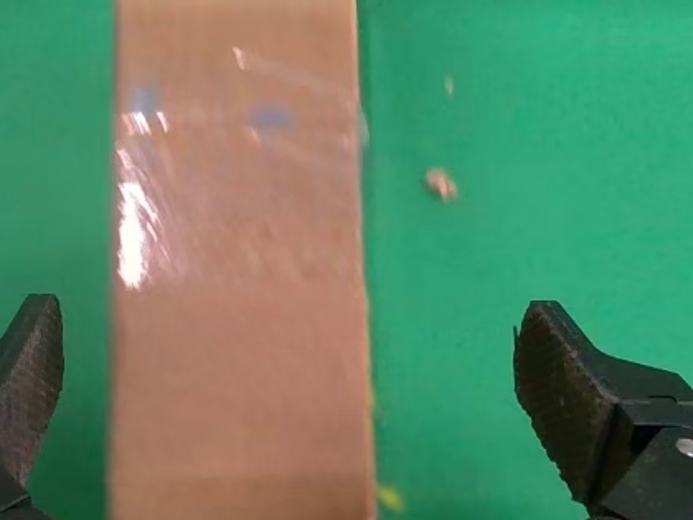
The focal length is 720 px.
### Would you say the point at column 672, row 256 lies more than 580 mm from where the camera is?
No

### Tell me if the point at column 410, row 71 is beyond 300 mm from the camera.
Yes

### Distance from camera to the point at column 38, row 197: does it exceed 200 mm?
Yes

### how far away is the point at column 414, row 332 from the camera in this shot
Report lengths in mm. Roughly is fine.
Roughly 405 mm.

